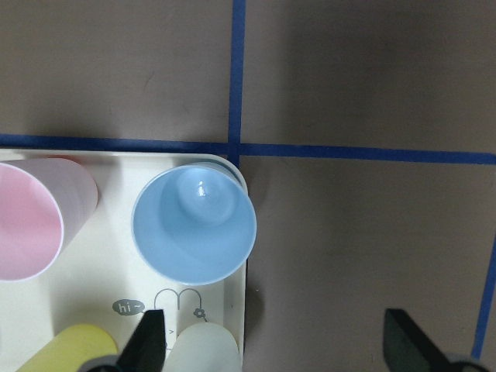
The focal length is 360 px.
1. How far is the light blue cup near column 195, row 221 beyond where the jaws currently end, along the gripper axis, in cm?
14.7
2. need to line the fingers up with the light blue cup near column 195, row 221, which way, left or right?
left
